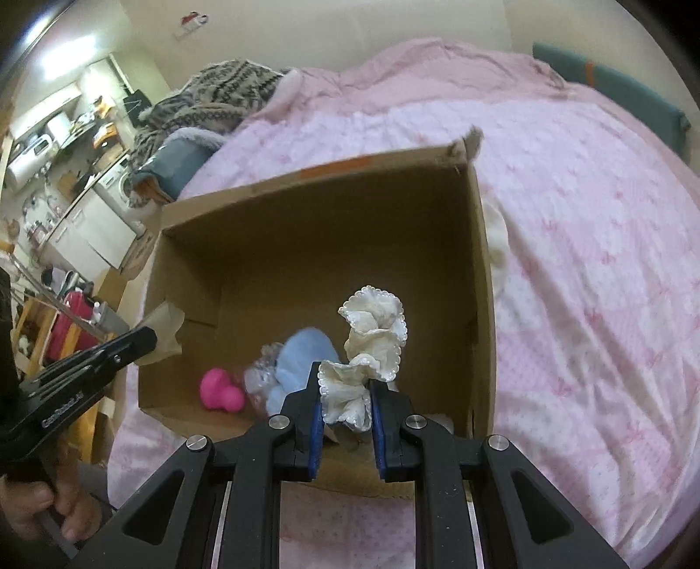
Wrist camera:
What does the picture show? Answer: A gripper holding a ruffled cream item over an open cardboard box on a bed.
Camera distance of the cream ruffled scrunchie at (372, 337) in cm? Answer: Approximately 9.7 cm
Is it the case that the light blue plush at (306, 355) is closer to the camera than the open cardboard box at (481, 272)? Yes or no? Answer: No
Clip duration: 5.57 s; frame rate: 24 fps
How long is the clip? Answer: 5.57 s
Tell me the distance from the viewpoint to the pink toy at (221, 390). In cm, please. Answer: Approximately 24.0 cm
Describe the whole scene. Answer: A black two-fingered gripper holds a crumpled, ruffled cream item in front of an open cardboard box. The box sits on a bed with pink bedding and has a bright pink object and a light blue item inside. A cluttered kitchen area with white appliances is visible at the left, along with part of a person's hand.
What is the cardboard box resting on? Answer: A bed with pink bedding
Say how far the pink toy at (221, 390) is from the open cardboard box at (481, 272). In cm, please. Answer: Approximately 24.9 cm
